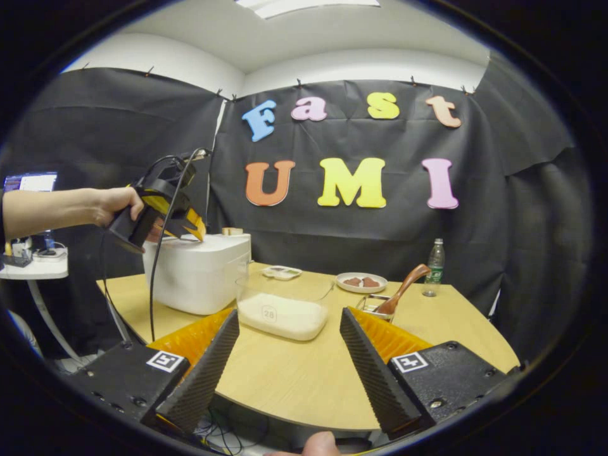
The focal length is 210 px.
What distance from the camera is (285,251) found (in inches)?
43.57

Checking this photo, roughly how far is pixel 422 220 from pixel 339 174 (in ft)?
1.692

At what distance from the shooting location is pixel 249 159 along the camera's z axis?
1233 mm

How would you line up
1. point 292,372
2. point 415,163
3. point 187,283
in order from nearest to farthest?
point 292,372 < point 187,283 < point 415,163

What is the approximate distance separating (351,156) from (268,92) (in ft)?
3.130

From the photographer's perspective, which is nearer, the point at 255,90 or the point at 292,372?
the point at 292,372

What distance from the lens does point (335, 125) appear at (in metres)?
1.074

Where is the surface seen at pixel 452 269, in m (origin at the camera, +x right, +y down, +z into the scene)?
(0.759, 0.230, 0.799)

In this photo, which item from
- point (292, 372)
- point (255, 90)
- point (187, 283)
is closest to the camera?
point (292, 372)

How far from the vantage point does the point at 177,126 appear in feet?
3.347

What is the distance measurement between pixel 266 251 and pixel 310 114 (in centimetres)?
102.5

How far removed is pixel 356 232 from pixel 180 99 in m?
1.666

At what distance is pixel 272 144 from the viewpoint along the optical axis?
1192mm

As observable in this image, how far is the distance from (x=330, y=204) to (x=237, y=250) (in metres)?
0.671

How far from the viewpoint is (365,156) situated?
1.009 metres

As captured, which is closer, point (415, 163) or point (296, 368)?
point (296, 368)

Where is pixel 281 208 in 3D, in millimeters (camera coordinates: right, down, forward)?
(-127, -125, 1140)

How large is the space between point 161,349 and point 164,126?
157.6 cm

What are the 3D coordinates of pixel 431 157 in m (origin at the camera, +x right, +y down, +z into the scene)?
(0.693, -0.431, 0.865)

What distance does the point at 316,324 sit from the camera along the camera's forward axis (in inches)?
14.08

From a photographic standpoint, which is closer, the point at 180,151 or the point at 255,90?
the point at 180,151

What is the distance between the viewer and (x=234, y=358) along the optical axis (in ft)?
0.857

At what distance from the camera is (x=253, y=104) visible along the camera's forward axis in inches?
49.31
